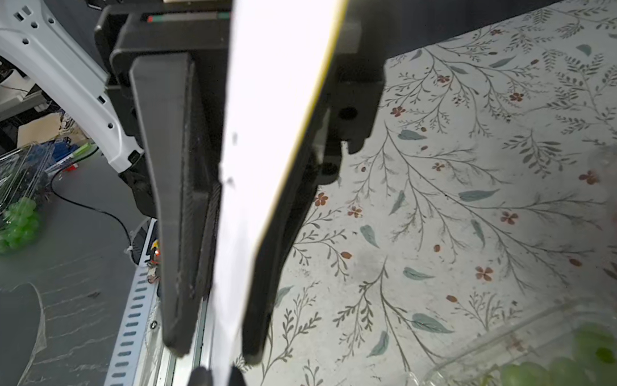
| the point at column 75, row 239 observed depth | 56.1 centimeters |
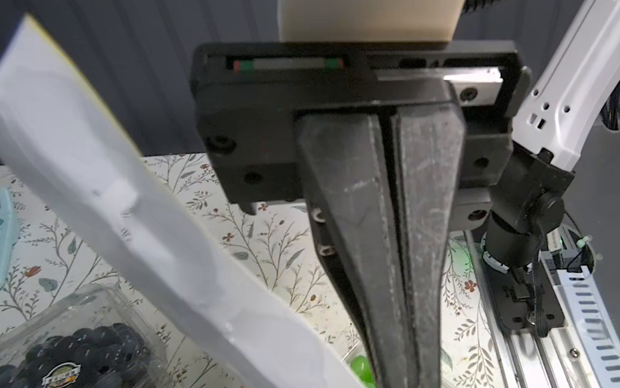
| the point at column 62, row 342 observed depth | 38.0 centimeters |
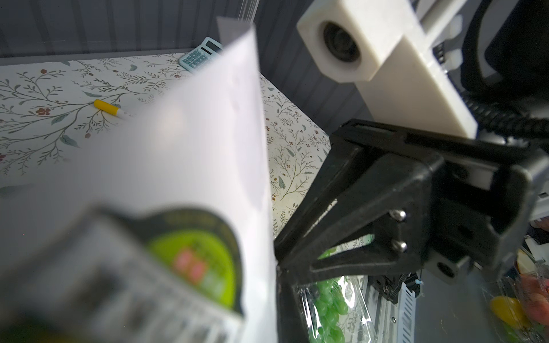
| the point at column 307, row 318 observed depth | 25.9 centimeters |
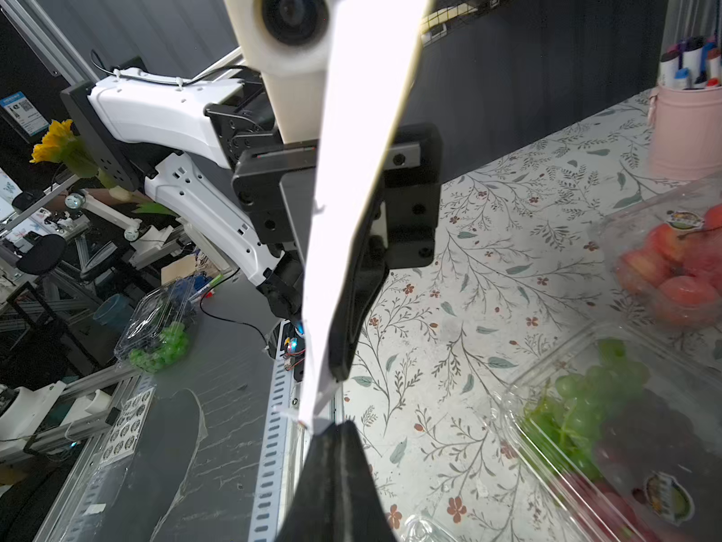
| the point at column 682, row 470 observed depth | 20.5 centimeters |
